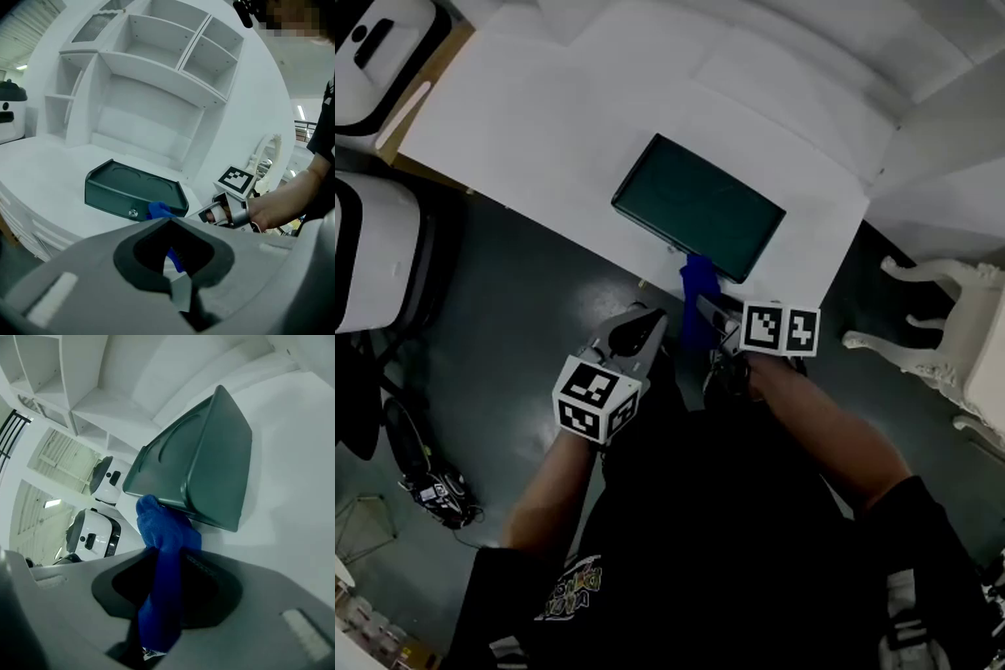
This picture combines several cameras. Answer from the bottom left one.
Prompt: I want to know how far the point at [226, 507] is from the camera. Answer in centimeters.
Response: Estimated at 8.8 centimeters.

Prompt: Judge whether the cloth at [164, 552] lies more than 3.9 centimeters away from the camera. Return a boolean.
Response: true

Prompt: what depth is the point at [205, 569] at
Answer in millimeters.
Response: Maybe 65 millimeters.

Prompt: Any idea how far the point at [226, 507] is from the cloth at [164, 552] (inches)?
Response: Estimated: 2.7 inches.

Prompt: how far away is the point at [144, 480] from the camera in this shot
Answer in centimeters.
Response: Around 15.6 centimeters.

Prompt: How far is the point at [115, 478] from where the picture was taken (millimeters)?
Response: Approximately 1094 millimeters.

